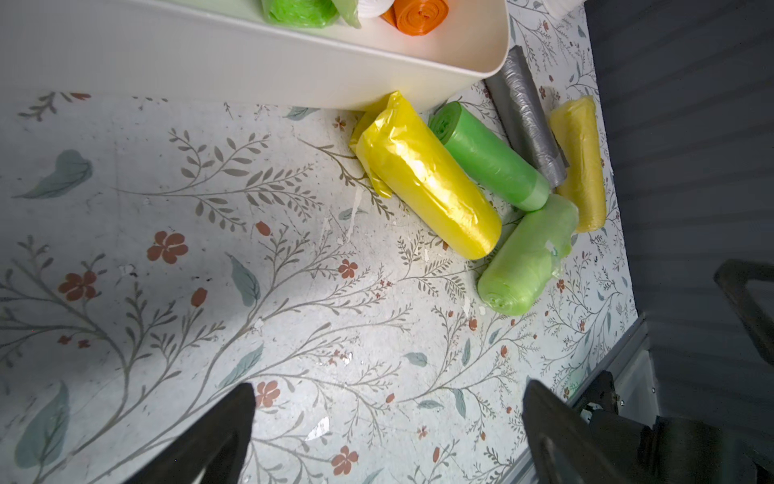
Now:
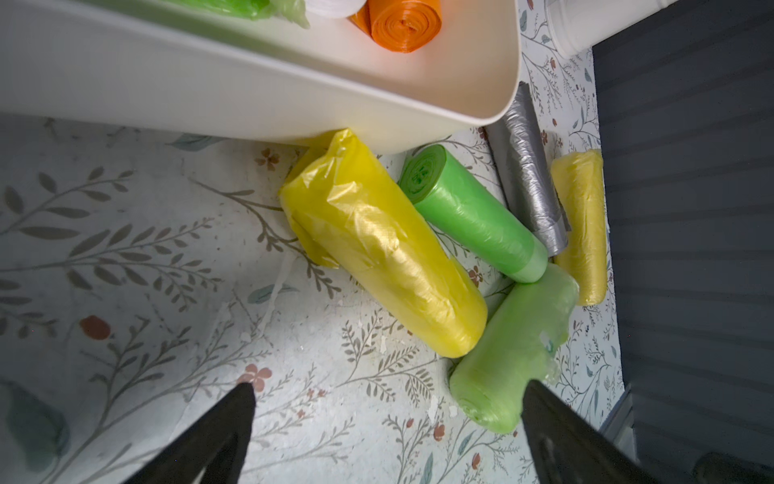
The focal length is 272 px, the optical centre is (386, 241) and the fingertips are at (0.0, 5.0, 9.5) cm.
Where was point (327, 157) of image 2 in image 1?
[388, 110]
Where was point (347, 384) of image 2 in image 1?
[404, 279]
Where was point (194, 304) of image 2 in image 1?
[309, 218]
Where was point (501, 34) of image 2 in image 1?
[493, 6]
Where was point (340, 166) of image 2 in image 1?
[396, 114]
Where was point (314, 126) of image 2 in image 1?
[373, 92]
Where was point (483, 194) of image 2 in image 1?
[491, 136]
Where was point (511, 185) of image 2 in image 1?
[515, 133]
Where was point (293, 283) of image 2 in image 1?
[363, 208]
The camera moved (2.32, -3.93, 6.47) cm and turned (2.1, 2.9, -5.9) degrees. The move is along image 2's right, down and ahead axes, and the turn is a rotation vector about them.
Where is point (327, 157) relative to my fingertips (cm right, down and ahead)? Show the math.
Same point in image 1: (388, 110)
Lens distortion: small
With the camera's turn undone = (388, 110) rotated by (-2.1, -2.9, 5.9) degrees = (387, 122)
Disparity in x = 387 − 327 = 60 px
Pixels from centre = 387 − 386 = 1 px
Depth = (focal length × move right − pixels from centre × move ahead) ÷ disparity = (272 × 2.32 − 1 × 6.47) ÷ 60 = (631.04 − 6.47) ÷ 60 = 624.57 ÷ 60 = 10.4 cm
Right of the camera ≈ -2.3 cm
Down from the camera ≈ -3.0 cm
From the fingertips = (right, down, depth) − fingertips = (-2.3, -3.0, 10.4) − (0.0, 5.0, 9.5) = (-2.3, -8.0, 0.9) cm
Between the fingers? no
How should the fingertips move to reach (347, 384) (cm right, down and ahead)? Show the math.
Same point in image 1: (404, 279)
Lens distortion: small
With the camera's turn undone = (404, 279) rotated by (-2.1, -2.9, 5.9) degrees = (386, 290)
Disparity in y = 290 − 384 = -94 px
Pixels from centre = 290 − 241 = 49 px
Depth = (focal length × move down − pixels from centre × move ahead) ÷ disparity = (272 × (-3.93) − 49 × 6.47) ÷ (-94) = (-1068.96 − 317.03) ÷ (-94) = -1385.99 ÷ (-94) = 14.7 cm
Right of the camera ≈ -2.1 cm
Down from the camera ≈ 7.3 cm
From the fingertips = (right, down, depth) − fingertips = (-2.1, 7.3, 14.7) − (0.0, 5.0, 9.5) = (-2.1, 2.3, 5.2) cm
Between the fingers? no
